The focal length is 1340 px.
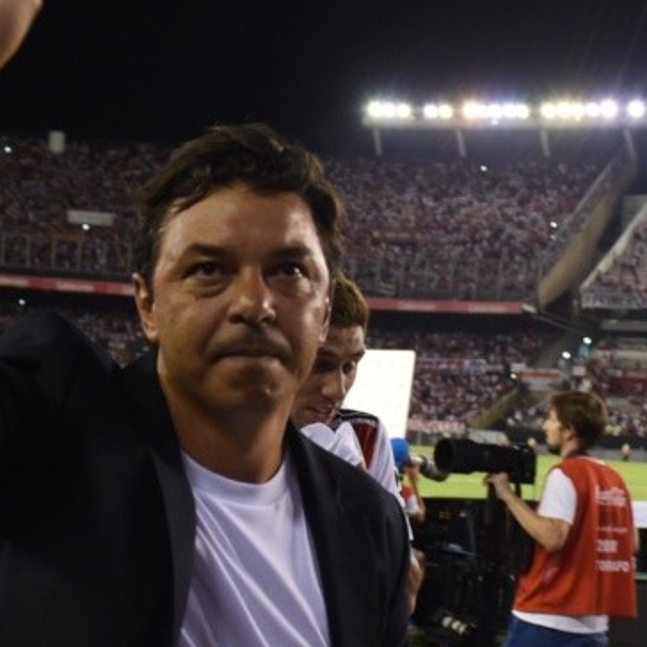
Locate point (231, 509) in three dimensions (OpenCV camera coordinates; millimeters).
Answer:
(-114, 230, 1654)

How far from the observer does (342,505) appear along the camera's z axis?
1798 millimetres

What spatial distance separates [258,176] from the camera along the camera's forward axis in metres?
1.71

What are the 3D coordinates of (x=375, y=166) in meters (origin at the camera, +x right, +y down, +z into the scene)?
(2.58, -7.65, 67.43)

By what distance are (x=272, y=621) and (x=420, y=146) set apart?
2659 inches

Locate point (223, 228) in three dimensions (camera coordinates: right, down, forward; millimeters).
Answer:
(-123, -114, 1664)

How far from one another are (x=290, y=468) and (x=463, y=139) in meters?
66.5

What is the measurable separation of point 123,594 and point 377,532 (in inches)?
18.2

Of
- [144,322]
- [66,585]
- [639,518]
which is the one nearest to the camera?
[66,585]

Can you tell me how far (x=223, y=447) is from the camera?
167cm

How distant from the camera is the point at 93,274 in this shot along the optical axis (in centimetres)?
5822

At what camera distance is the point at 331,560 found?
1.70 m

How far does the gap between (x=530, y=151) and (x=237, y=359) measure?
66455 millimetres

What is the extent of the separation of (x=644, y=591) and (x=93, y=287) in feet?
167

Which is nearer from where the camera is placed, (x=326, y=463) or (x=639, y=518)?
(x=326, y=463)

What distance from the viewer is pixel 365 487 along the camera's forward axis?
1.87 metres

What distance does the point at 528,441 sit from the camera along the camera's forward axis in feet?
20.8

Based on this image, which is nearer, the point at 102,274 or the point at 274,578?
the point at 274,578

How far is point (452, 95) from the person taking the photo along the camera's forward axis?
6604cm

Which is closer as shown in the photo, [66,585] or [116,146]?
[66,585]

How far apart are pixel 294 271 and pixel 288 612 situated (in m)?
0.42

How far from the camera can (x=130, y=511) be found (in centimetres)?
152

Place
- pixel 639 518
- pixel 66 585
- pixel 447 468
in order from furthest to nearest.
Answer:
pixel 639 518
pixel 447 468
pixel 66 585
